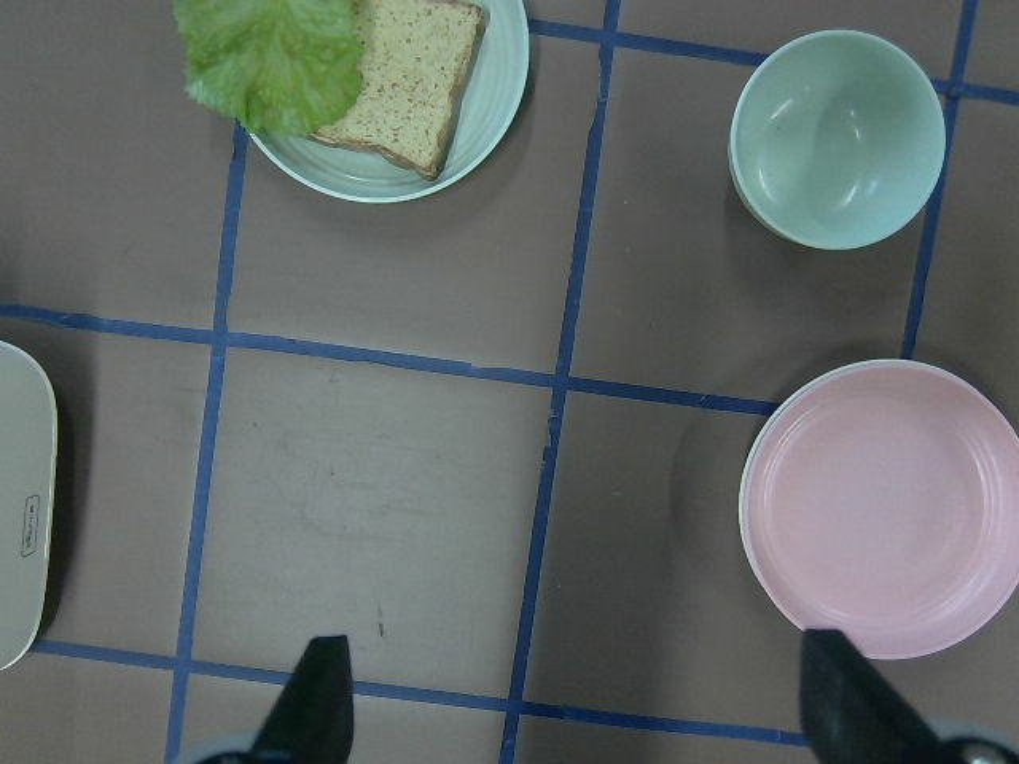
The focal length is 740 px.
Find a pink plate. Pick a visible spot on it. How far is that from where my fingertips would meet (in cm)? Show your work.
Where the fingertips would meet: at (570, 648), depth ≈ 16.0 cm
Pink plate: at (879, 492), depth ≈ 52.6 cm
Ahead = object depth − fingertip depth = 52.6 − 16.0 = 36.6 cm
Right of the fingertips ≈ 24.8 cm
Down from the fingertips ≈ 2.2 cm
Straight-line distance = √(ahead² + right² + down²) = √(36.6² + 24.8² + 2.2²) = 44.3 cm
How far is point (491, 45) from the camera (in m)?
0.500
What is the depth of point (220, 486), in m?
0.528
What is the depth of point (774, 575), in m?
0.519
